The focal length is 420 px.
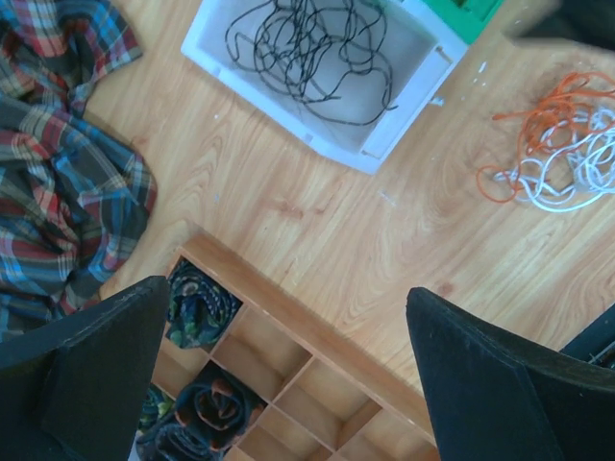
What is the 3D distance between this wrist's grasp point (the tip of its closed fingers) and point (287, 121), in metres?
0.20

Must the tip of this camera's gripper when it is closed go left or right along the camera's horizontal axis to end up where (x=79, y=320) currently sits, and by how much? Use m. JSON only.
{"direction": "left", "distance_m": 0.047}

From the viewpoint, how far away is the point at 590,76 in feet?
1.07

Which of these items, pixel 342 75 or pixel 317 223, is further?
pixel 317 223

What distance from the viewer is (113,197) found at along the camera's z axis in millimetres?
418

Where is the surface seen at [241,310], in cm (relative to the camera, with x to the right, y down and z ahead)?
(-6.7, 8.2, 41.8)

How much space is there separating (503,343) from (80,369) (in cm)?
9.1

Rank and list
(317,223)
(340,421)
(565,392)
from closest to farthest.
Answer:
(565,392) → (317,223) → (340,421)

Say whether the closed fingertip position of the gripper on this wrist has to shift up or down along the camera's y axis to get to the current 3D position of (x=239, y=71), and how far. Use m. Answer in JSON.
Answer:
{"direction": "up", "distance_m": 0.152}

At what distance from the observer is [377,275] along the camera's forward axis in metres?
0.42

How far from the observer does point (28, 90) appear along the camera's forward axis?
17.24 inches

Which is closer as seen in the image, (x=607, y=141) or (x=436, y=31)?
(x=436, y=31)

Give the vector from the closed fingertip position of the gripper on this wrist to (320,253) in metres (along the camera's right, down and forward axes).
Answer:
(0.020, 0.003, 0.277)

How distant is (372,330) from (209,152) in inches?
9.89

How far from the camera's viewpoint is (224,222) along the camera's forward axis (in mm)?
443

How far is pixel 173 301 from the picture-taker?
16.29 inches

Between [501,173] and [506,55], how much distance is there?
9.4 centimetres

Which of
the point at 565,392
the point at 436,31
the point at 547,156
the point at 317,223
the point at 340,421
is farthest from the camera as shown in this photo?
the point at 340,421

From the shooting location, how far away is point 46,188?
0.43m

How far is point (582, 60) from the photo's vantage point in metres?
0.33

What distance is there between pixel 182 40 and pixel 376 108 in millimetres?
200

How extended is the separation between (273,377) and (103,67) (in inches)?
14.60

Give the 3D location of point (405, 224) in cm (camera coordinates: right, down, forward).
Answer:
(9.2, -0.6, 39.5)

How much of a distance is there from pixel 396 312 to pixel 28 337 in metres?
0.37

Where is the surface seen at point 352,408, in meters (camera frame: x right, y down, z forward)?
(0.049, 0.200, 0.463)

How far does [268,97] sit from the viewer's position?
1.054 feet

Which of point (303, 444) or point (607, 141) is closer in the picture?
point (607, 141)
